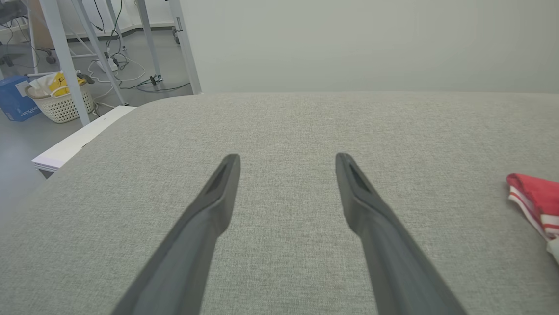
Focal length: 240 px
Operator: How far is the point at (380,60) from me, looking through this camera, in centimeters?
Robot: roughly 59.1 cm
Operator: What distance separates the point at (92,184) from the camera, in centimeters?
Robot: roughly 27.2 cm
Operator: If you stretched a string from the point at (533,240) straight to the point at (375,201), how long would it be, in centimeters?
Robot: roughly 21.1 cm
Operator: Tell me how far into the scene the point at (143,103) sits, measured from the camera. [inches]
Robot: roughly 50.8 in
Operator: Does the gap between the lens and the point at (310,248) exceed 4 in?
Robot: yes
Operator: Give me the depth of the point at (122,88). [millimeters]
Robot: roughly 1470 mm
